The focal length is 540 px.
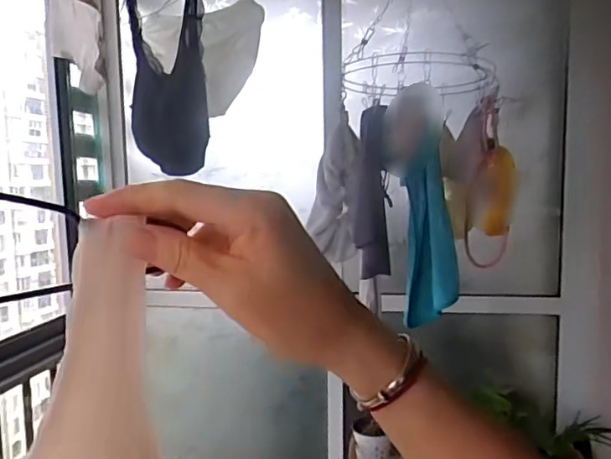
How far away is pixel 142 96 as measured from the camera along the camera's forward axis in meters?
1.08

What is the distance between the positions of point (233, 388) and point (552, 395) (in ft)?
3.18

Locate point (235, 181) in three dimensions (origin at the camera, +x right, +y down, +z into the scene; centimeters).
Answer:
(-20.3, -13.8, 156.4)

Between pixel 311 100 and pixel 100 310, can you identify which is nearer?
pixel 100 310

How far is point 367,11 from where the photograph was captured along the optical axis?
1523mm

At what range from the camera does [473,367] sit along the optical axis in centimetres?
148.3

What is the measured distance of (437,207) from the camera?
3.137 ft

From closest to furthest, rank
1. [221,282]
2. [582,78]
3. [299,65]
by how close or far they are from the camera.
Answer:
[221,282], [582,78], [299,65]

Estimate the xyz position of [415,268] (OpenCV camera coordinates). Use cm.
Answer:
(20.2, 7.1, 99.5)

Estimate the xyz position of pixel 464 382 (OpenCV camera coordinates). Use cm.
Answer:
(44.5, 42.7, 150.7)

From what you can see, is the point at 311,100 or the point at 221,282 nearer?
the point at 221,282

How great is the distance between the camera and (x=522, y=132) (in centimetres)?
149.6

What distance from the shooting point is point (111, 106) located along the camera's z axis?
5.311 feet

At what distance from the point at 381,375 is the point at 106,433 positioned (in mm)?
140

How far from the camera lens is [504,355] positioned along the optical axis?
146.1 cm

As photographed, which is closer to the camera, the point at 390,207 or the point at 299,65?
the point at 390,207

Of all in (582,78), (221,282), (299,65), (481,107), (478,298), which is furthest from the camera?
(478,298)

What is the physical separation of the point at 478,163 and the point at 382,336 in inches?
32.36

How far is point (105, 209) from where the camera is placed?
0.883 feet

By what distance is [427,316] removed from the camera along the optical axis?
0.98 meters

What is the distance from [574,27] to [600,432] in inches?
40.35

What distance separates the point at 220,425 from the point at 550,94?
1.42 m

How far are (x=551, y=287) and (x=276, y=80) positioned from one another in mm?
972
